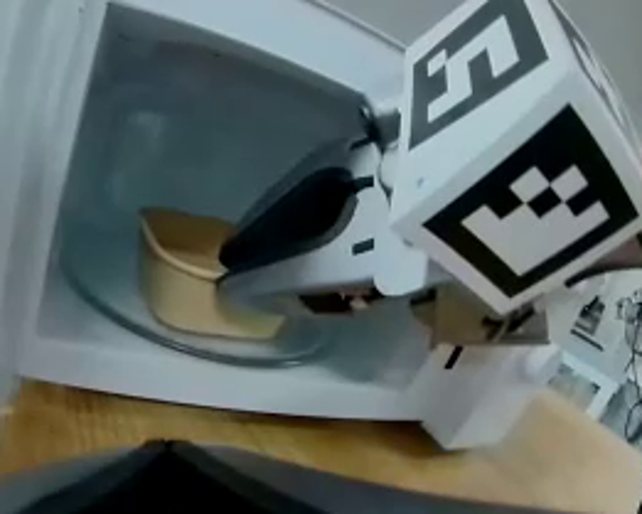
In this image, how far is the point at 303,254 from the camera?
182mm

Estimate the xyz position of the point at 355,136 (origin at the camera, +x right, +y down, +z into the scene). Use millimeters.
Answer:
(20, -62, 200)

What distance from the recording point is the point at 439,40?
134 millimetres

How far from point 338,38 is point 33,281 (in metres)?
0.19

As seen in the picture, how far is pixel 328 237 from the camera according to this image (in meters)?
0.18

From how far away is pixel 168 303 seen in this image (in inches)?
8.31

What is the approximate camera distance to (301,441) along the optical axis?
0.25 meters

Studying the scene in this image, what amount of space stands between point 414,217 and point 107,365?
0.17 meters

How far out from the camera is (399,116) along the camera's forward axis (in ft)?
0.49

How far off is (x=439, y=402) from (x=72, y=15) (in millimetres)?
359

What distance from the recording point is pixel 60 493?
0.06 meters

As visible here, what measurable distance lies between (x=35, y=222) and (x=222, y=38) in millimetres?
119

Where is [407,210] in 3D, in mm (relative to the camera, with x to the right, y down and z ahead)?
(24, -13, 109)

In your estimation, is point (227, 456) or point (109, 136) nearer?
point (227, 456)

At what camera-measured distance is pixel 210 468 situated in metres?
0.09

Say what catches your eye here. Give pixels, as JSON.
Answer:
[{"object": "glass turntable", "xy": [97, 311]}]

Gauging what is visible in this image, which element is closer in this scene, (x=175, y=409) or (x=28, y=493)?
(x=28, y=493)

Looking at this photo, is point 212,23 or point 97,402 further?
point 97,402
